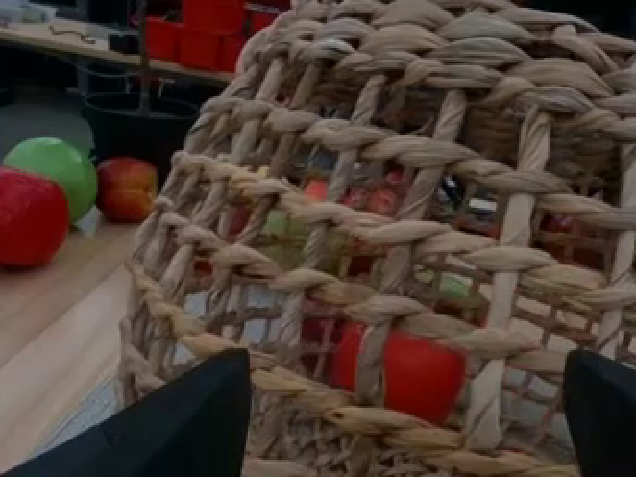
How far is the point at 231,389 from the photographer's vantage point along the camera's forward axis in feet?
0.308

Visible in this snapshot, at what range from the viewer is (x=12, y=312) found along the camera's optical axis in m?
0.457

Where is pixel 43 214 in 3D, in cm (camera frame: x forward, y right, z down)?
(51.0, -21.7, -1.8)

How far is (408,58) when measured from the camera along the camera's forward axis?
0.526 ft

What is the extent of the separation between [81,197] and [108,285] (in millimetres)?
116

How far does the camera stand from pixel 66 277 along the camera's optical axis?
0.518 meters

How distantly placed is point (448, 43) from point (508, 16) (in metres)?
0.020

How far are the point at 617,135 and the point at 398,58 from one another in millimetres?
57

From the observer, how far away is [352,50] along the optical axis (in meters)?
0.167

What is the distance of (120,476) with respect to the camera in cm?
6.3

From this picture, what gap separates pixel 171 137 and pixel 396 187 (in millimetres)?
556

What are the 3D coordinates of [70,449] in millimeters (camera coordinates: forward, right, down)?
(69, -27, 23)

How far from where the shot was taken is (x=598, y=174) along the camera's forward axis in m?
0.145

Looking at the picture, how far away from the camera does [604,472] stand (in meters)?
0.088

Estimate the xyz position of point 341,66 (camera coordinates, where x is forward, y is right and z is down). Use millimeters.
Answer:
(168, 6, -45)

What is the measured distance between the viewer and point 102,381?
0.395 m

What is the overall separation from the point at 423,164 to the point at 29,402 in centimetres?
31.3

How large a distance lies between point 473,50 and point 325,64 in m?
0.040
